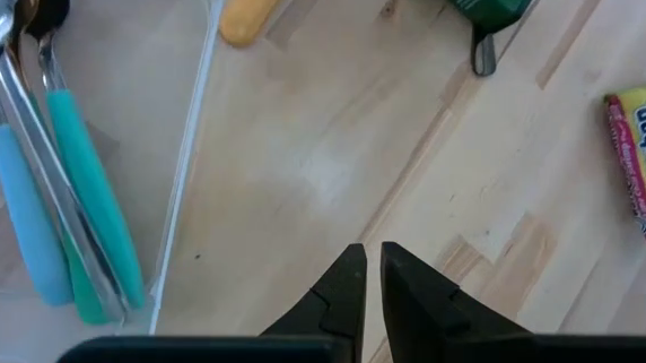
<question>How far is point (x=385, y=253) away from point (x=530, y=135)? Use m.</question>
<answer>0.224 meters</answer>
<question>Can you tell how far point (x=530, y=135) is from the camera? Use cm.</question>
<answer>26.6 centimeters</answer>
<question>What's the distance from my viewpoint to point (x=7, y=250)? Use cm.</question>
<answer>18.3 centimeters</answer>
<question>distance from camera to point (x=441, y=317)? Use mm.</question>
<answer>62 millimeters</answer>
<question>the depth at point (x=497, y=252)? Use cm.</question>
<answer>26.1 centimeters</answer>
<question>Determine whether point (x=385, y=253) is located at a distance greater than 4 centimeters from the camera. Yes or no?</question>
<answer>yes</answer>
